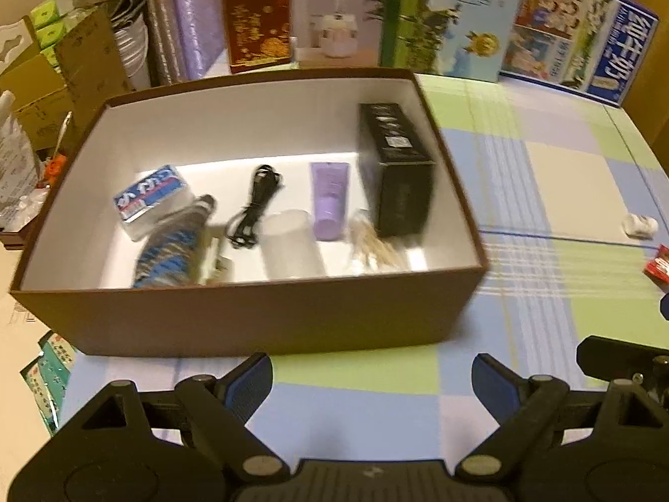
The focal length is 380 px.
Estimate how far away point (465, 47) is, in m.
0.504
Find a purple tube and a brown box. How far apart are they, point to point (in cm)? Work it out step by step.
Purple tube: at (328, 198), depth ≈ 35.3 cm
Brown box: at (262, 316), depth ≈ 22.9 cm
Gap in the image plane ≈ 10.1 cm
Depth gap = 35.3 - 22.9 = 12.4 cm
Distance = √(gap in the image plane² + depth gap²) = √(10.1² + 12.4²) = 16.0 cm
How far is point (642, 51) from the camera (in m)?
0.463
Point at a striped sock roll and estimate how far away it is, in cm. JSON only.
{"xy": [175, 246], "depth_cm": 27.0}
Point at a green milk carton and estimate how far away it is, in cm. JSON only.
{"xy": [447, 15], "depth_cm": 45.8}
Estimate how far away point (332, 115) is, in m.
0.377
